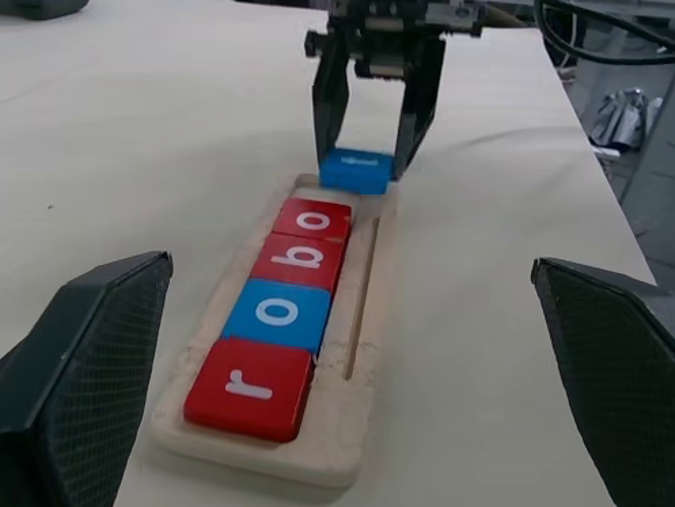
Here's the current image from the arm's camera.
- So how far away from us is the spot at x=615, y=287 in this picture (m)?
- 0.08 m
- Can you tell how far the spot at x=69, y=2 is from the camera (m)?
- 0.56 m
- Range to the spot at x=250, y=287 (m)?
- 0.18 m
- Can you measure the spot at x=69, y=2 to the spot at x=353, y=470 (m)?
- 0.61 m
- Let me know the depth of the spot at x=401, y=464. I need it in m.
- 0.14 m
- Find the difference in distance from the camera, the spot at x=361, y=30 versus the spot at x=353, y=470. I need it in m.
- 0.12 m
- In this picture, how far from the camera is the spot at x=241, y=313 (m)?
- 0.17 m
